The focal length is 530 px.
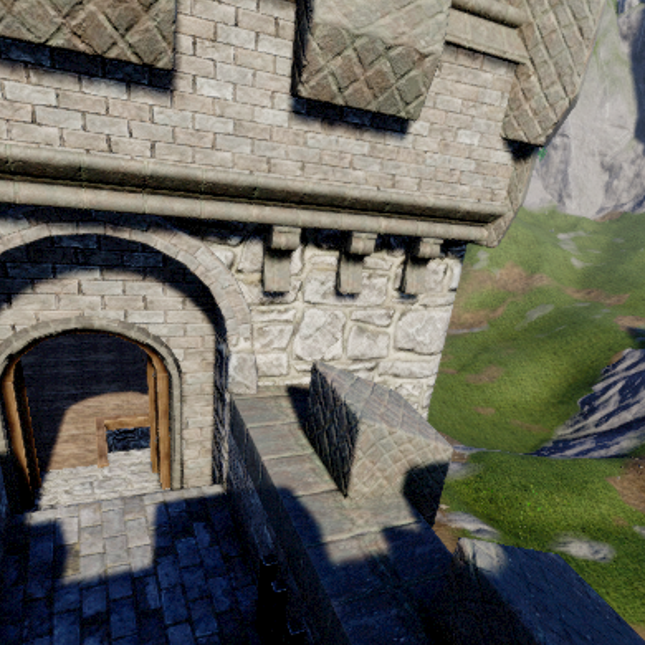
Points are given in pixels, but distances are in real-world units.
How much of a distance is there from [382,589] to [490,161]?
532cm

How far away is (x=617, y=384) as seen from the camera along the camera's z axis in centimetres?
4207

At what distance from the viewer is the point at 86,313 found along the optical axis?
278 inches

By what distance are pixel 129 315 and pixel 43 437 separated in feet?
12.3

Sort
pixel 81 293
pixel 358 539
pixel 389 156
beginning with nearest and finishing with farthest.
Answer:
pixel 358 539 < pixel 389 156 < pixel 81 293

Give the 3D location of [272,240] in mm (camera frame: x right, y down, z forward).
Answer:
(-543, -894, 6430)

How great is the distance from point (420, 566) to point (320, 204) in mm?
4107

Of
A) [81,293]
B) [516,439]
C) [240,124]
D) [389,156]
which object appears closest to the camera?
[240,124]

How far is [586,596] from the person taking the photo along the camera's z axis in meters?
3.55

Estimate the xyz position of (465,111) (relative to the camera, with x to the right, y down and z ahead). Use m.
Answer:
(1.72, -2.44, 6.53)

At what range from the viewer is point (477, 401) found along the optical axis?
147 feet

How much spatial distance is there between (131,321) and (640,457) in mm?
32977

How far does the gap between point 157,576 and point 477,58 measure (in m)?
7.07

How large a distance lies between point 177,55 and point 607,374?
158 ft

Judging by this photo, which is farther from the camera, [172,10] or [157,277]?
[157,277]

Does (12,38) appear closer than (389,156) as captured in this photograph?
Yes

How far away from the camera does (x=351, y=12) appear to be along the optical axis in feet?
17.2

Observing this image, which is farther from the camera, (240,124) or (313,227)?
(313,227)

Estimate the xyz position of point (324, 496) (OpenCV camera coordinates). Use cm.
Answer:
(3, 181, 530)

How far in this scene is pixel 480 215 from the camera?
713cm

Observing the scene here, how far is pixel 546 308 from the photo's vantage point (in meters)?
59.8

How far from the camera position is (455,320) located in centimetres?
6220

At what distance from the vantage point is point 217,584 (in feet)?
20.2
